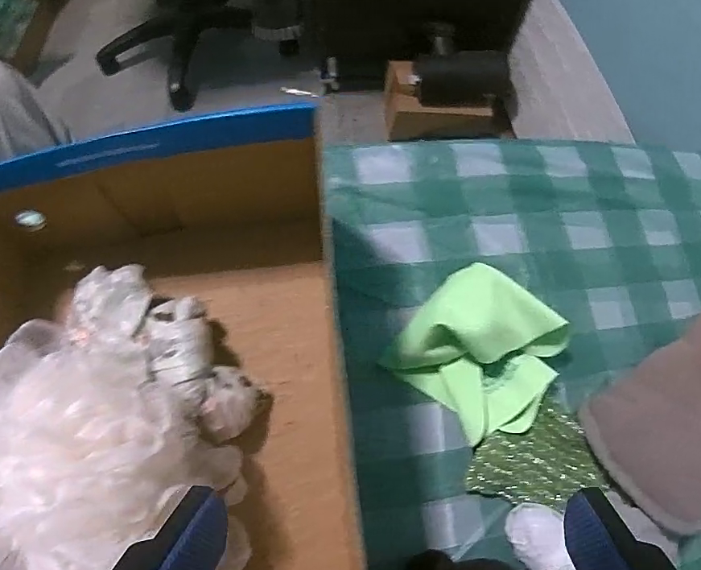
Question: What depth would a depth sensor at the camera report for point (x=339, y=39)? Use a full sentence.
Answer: Point (x=339, y=39) appears at a camera distance of 1.047 meters.

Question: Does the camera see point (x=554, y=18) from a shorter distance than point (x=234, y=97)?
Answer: Yes

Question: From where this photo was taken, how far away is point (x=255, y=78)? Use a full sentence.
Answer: The distance between the camera and point (x=255, y=78) comes out to 1.248 meters.

